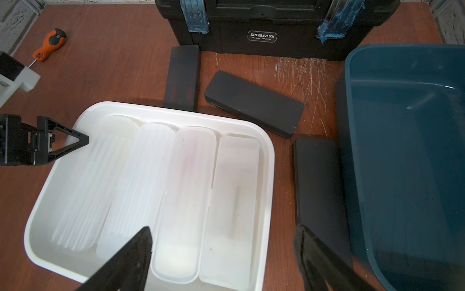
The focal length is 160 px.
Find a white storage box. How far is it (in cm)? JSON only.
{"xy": [176, 115], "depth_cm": 28.1}
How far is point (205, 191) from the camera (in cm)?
26.9
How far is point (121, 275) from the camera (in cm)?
6.6
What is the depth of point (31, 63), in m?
0.44
